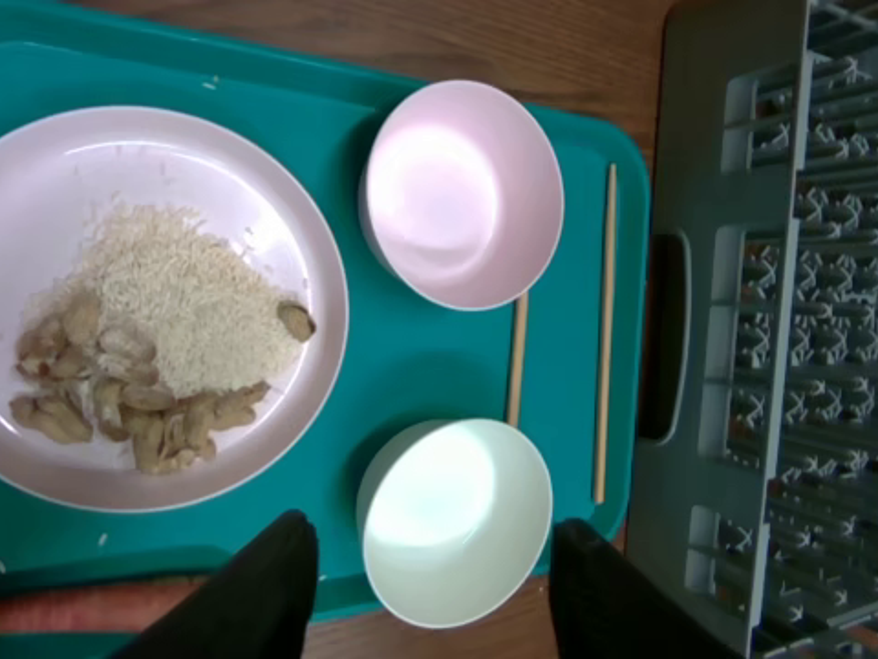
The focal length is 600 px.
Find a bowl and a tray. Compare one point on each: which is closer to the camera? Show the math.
Bowl: pixel (463, 183), depth ~ 35.8 cm
Tray: pixel (0, 63), depth ~ 25.4 cm
Depths: 25.4 < 35.8
Closer: tray
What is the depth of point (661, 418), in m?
0.43
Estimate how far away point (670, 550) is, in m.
0.42
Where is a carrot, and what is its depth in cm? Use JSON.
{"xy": [117, 606], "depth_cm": 27.7}
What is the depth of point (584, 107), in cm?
40.2
